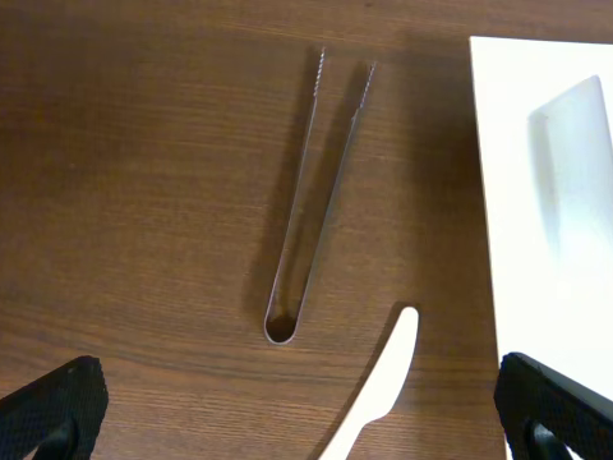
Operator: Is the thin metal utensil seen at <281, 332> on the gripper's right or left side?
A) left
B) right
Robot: A)
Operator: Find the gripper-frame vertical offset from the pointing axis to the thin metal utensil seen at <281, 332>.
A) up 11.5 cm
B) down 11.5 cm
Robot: B)
